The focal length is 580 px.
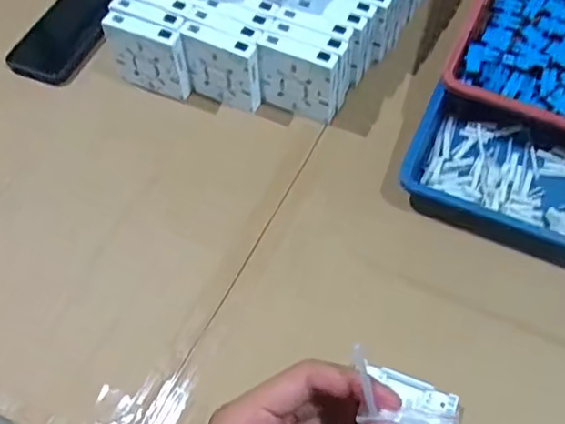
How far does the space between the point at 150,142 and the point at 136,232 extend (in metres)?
0.12

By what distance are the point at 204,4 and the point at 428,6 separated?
0.947 feet

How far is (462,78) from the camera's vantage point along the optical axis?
0.59m

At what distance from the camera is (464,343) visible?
60.4 cm

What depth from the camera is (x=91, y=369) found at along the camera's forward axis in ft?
1.70

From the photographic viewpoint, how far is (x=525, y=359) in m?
0.58

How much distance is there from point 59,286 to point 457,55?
18.06 inches

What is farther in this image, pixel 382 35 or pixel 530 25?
pixel 382 35

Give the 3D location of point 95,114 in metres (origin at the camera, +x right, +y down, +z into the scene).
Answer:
(-0.218, -0.114, 0.685)

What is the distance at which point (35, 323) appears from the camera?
54.9 cm

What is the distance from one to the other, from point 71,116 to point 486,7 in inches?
18.52

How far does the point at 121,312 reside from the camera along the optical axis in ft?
1.82

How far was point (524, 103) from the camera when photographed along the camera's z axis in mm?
584

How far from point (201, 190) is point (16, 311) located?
214mm

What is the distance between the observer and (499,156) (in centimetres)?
59.0

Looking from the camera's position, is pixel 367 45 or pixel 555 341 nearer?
pixel 555 341

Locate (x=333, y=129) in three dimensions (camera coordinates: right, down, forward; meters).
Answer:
(0.056, -0.091, 0.643)

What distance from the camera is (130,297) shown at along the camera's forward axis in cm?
56.5

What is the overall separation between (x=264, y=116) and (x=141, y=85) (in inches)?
5.87

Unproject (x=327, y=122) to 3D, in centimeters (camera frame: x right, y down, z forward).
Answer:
(5.1, -9.9, 64.7)
